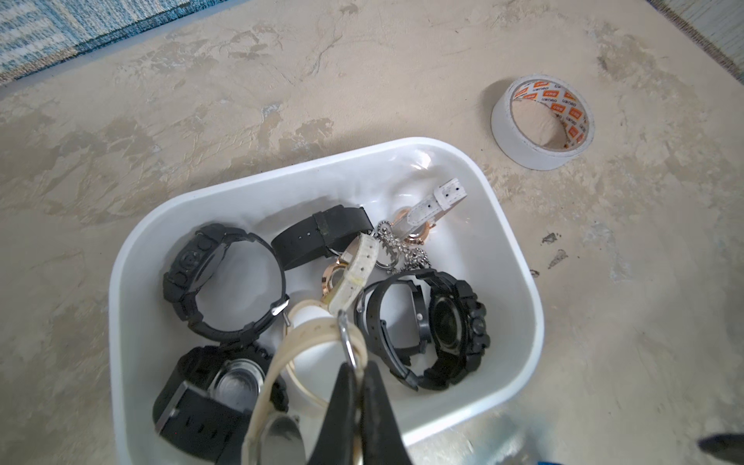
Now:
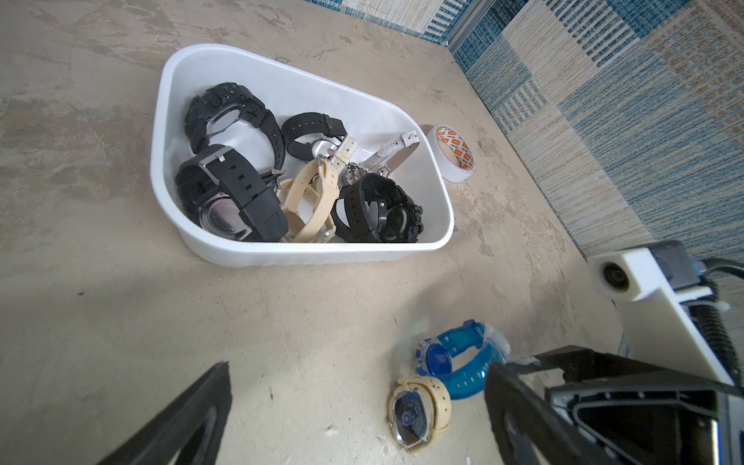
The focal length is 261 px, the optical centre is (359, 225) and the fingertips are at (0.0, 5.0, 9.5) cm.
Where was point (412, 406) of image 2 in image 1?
out of view
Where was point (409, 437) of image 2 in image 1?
out of view
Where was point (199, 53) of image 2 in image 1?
[145, 231]
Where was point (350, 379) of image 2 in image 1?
out of view
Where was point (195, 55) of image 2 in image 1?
[141, 238]
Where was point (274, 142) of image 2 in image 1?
[275, 256]
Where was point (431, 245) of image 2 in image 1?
[504, 394]
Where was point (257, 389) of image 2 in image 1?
out of view
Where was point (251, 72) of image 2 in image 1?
[214, 204]
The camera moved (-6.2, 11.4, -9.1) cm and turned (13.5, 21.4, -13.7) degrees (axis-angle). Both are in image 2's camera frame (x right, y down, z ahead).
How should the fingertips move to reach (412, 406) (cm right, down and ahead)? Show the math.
In image 1: out of view, so can't triangulate
Depth by eye: about 19.6 cm
Right of the camera: about 4.0 cm
Down from the camera: about 12.8 cm
Offset = (right, down, depth) - fingertips = (4.0, 12.8, 19.6) - (0.0, 5.0, 9.5) = (4.0, 7.8, 10.1) cm
Between the fingers? no
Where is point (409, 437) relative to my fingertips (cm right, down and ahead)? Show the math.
In image 1: out of view, so can't triangulate
Depth by eye: about 19.6 cm
Right of the camera: about 3.7 cm
Down from the camera: about 15.0 cm
Offset = (right, down, depth) - fingertips = (3.7, 15.0, 19.6) - (0.0, 5.0, 9.5) = (3.7, 10.0, 10.1) cm
Between the fingers? no
